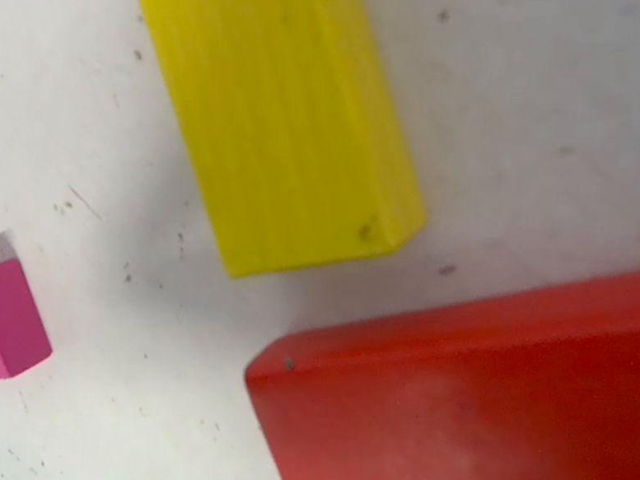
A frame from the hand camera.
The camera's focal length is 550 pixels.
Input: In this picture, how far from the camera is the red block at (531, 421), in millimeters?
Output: Roughly 74 mm from the viewpoint.
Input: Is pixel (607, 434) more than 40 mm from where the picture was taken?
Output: yes
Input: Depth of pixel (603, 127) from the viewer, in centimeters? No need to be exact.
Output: Estimated at 8 cm.
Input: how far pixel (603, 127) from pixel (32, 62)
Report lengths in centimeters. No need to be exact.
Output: It comes to 11 cm.
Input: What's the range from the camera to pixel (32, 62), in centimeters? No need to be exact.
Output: Somewhere near 12 cm.
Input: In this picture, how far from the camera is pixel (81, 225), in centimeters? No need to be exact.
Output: Estimated at 12 cm.
